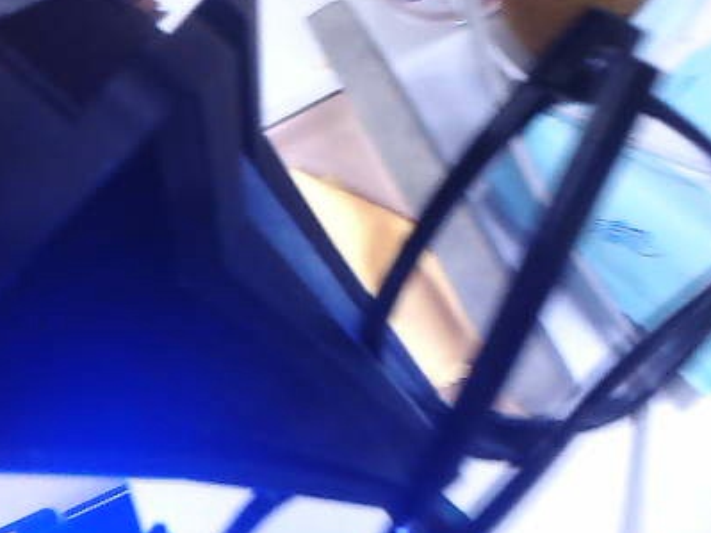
**Question:** I need to know which of the spot at (x=419, y=377) and the spot at (x=585, y=291) is farther from the camera.
**Answer:** spot at (x=585, y=291)

**Question:** I need to know which of the spot at (x=403, y=259) and the spot at (x=710, y=9) is farther from the camera.
**Answer:** spot at (x=710, y=9)

**Question:** does the camera sit more than 230 mm from the spot at (x=245, y=234)
Answer yes or no.
**Answer:** No.

